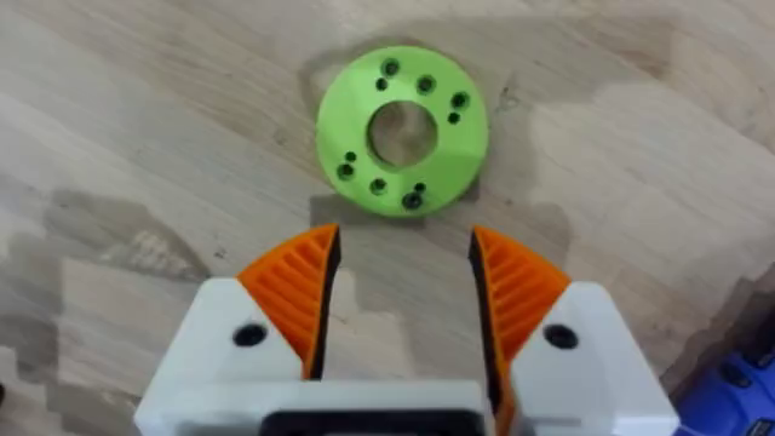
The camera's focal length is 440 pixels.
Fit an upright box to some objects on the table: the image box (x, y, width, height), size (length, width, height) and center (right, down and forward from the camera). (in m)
green ring: [316, 46, 172, 171], [0.084, 0.083, 0.023], [0.008, -0.044, 0.230] m

